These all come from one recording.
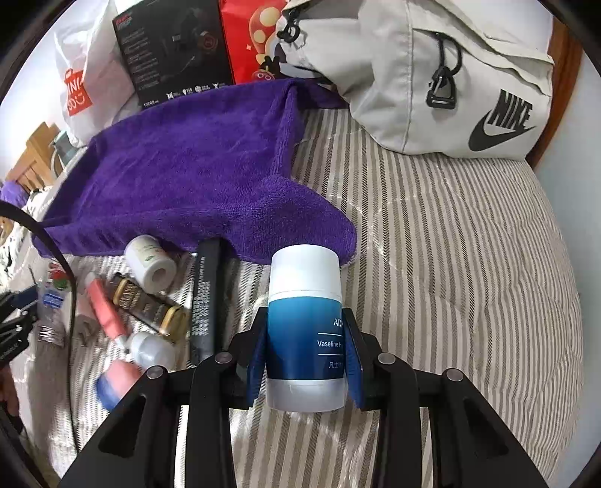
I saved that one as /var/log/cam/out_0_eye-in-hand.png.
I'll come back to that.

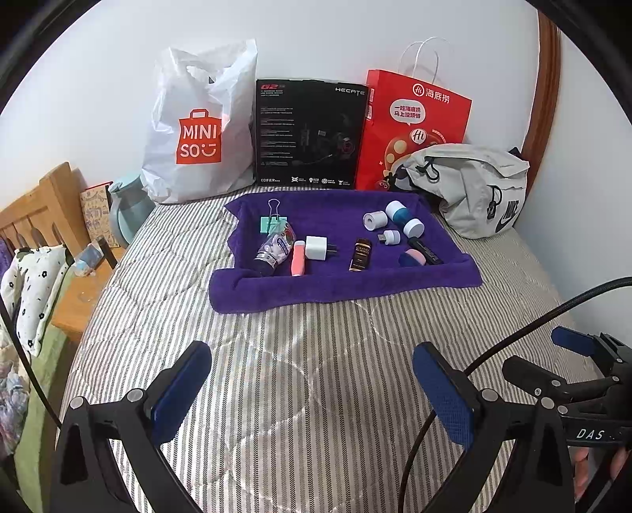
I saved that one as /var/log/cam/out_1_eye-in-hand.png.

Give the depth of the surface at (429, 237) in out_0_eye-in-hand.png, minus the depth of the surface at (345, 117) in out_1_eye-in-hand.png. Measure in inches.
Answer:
-9.4 inches
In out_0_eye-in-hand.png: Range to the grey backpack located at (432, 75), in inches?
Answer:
4.5 inches
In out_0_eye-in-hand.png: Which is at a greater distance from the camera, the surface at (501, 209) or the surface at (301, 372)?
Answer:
The surface at (501, 209)
